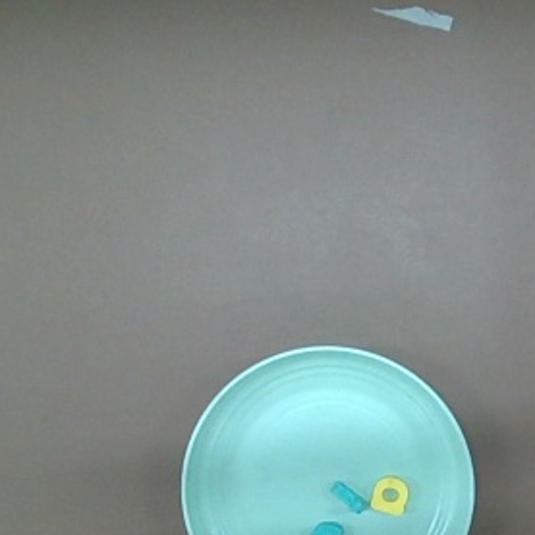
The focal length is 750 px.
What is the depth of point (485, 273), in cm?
52.1
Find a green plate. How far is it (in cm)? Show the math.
Location: (315, 418)
Endpoints: (182, 490), (474, 490)
Size in the image = 474 − 182 = 292 px
Physical size ≈ 19.8 cm
Depth = focal length × physical size ÷ size in the image = 750 × 19.8 ÷ 292 = 50.9 cm
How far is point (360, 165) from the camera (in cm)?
51.4
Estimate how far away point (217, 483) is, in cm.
52.1
